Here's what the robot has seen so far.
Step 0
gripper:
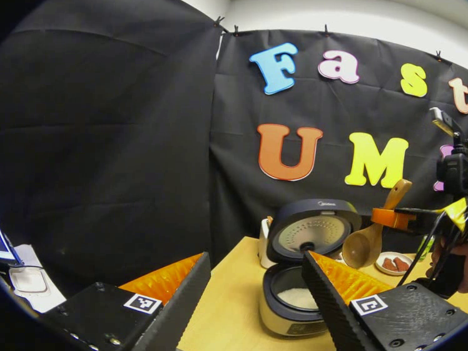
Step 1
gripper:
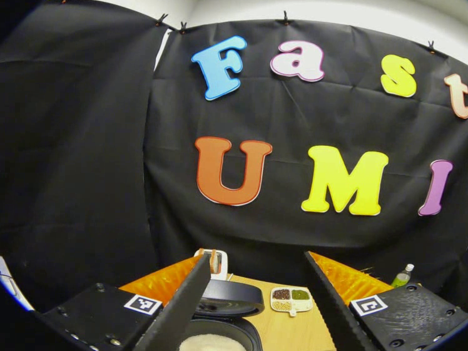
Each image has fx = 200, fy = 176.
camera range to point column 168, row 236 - 88.6 centimeters
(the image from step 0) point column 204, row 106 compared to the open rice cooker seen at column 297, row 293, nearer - the open rice cooker seen at column 297, row 293
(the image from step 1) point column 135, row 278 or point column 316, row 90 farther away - point column 135, row 278
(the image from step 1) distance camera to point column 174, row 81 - 78.6 centimeters
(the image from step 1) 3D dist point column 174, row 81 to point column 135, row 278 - 107.7 centimeters
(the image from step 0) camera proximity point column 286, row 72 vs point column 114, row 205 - point column 114, row 205
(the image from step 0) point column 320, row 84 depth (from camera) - 81.6 centimeters
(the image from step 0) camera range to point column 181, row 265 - 12.4 centimeters
